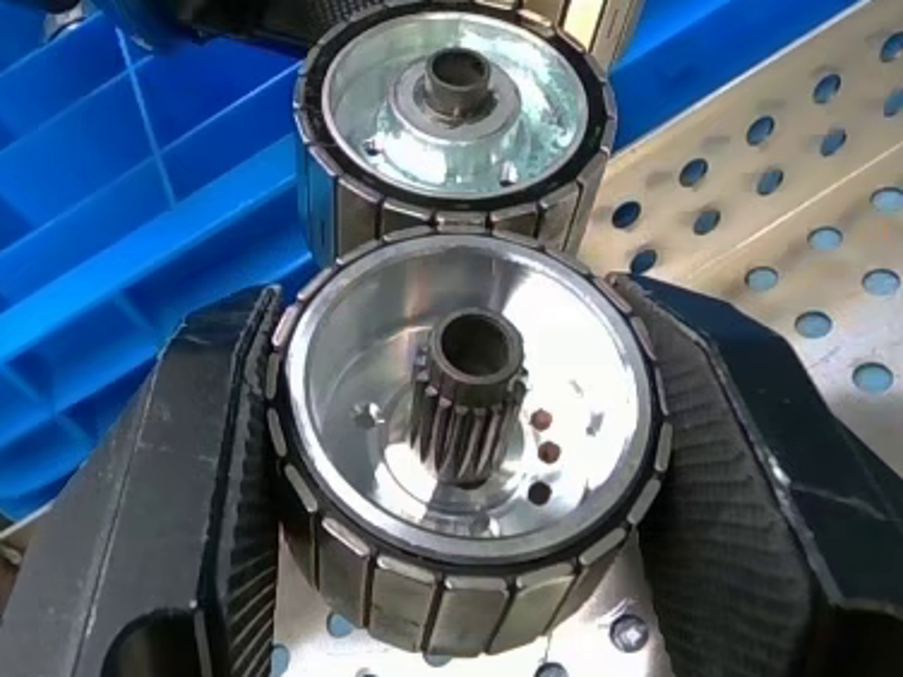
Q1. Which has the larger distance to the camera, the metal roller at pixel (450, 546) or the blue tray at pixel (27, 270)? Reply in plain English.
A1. For the metal roller at pixel (450, 546) versus the blue tray at pixel (27, 270), the deeper object is the blue tray.

